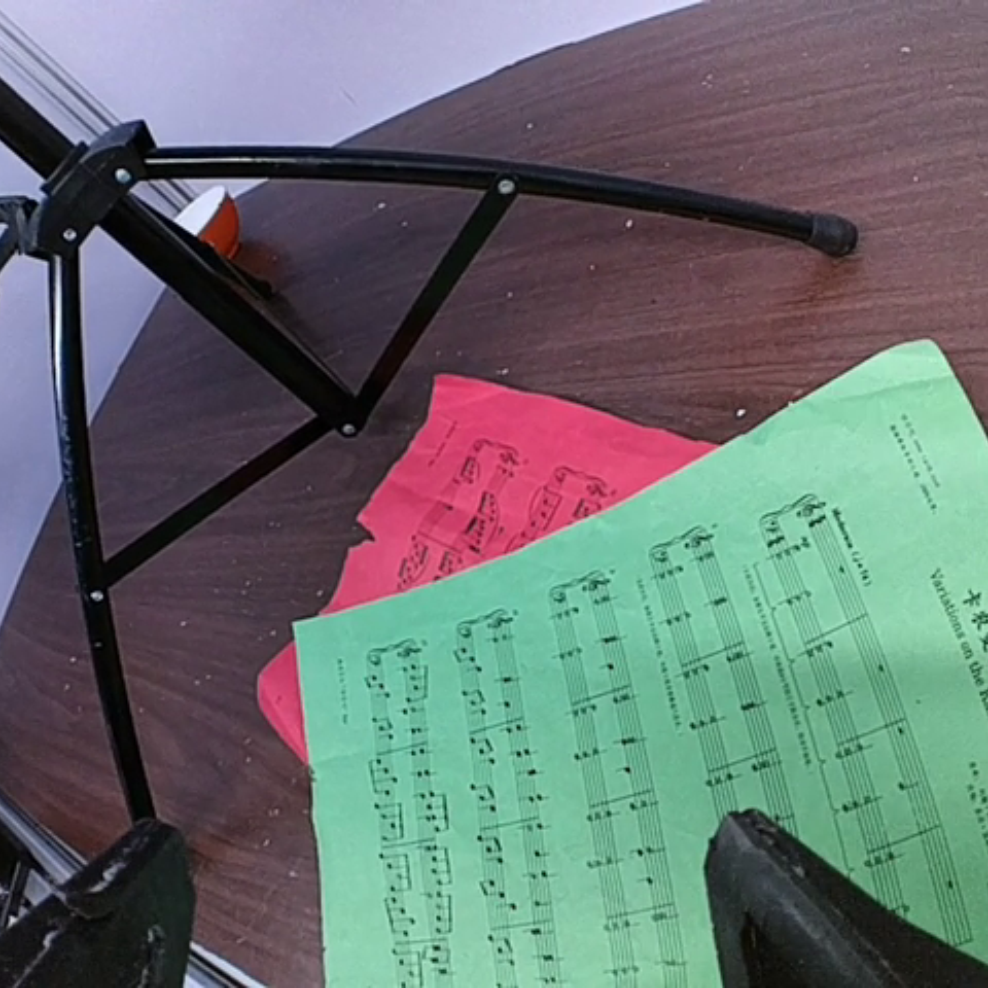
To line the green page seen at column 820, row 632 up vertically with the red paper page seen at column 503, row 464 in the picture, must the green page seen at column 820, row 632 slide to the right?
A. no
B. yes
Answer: A
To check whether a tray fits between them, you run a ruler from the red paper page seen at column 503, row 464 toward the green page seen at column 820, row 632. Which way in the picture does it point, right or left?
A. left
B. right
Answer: B
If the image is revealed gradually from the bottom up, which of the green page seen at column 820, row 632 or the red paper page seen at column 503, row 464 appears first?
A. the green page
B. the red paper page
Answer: A
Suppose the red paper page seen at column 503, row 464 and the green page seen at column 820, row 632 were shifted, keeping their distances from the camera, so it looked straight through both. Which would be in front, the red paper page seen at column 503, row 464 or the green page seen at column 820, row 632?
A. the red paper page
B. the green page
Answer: B
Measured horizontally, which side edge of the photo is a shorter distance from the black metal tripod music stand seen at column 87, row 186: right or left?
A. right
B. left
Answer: B
